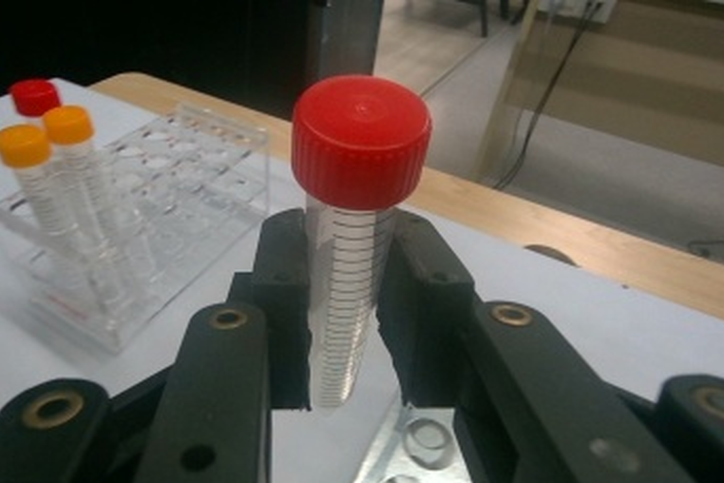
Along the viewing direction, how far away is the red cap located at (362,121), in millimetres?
about 61 mm

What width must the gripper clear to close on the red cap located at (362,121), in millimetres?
about 18 mm

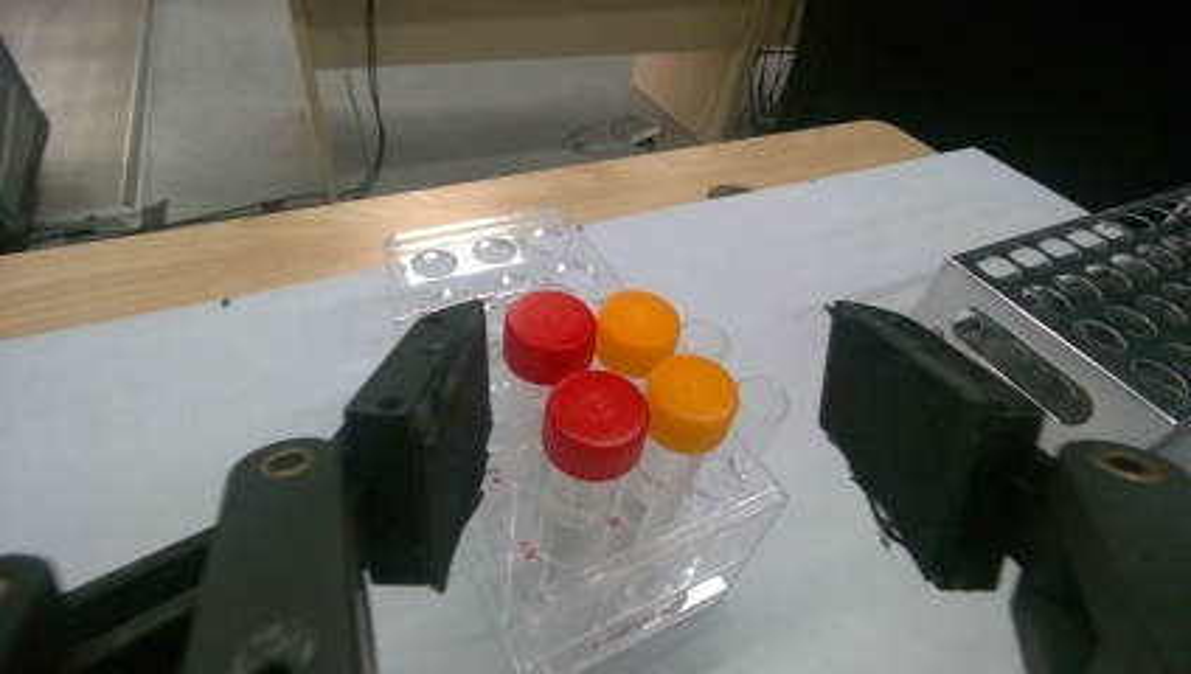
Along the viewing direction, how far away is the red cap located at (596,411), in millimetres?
about 119 mm

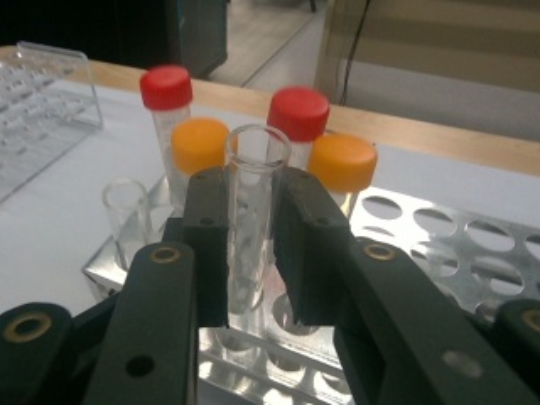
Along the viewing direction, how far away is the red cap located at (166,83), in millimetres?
about 145 mm

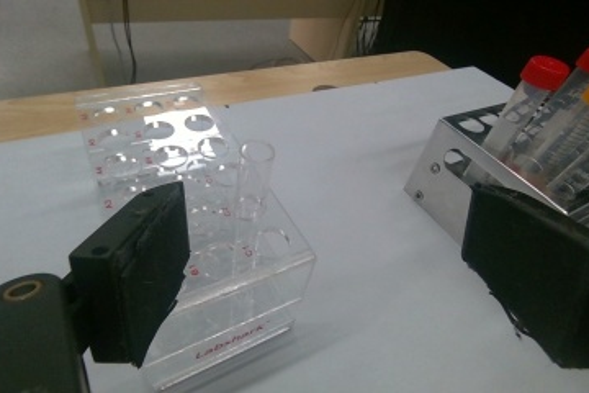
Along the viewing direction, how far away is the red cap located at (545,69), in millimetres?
about 196 mm

